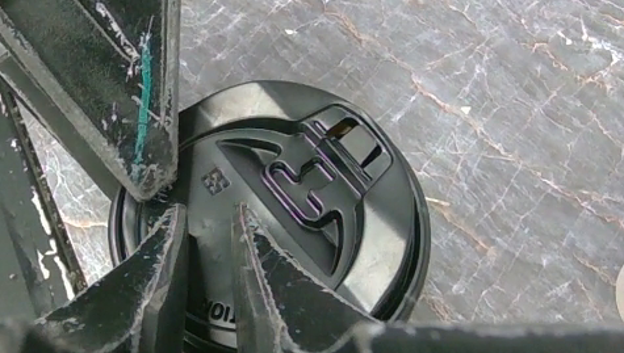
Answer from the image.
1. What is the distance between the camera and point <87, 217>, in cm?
Point <87, 217> sits 27.7 cm from the camera.
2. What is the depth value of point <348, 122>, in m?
From the viewpoint of this photo, point <348, 122> is 0.166 m away.
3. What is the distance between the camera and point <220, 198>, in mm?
From where the picture was taken, point <220, 198> is about 152 mm away.
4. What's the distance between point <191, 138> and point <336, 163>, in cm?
The 3D distance between point <191, 138> and point <336, 163> comes to 4.2 cm.
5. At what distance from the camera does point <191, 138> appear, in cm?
The depth of point <191, 138> is 16.0 cm.
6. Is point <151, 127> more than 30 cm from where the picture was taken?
No
